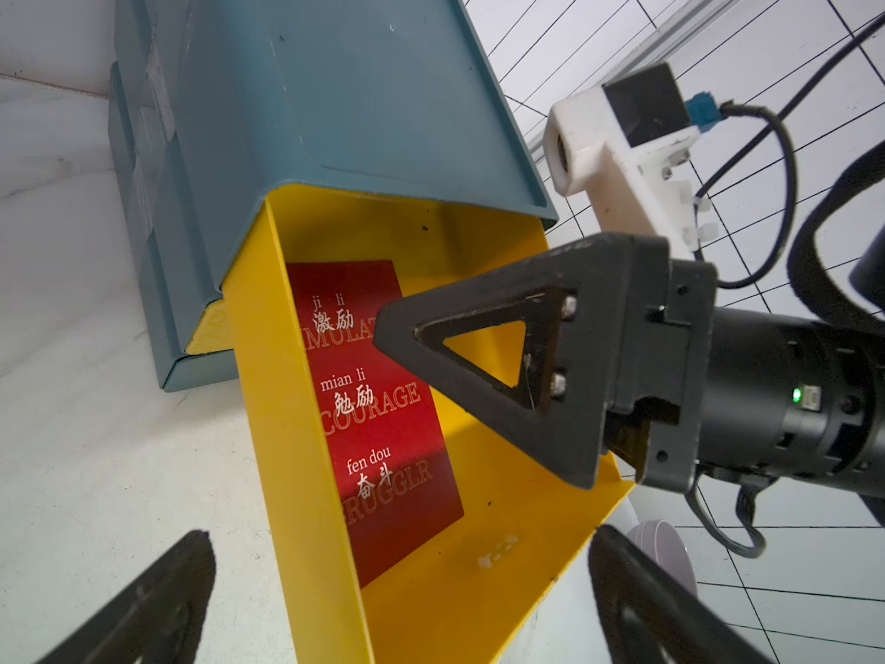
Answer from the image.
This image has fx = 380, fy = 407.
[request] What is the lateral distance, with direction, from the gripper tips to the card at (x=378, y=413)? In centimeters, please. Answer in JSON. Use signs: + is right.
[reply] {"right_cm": -0.5}
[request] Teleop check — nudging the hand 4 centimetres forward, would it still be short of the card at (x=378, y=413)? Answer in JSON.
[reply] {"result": true}
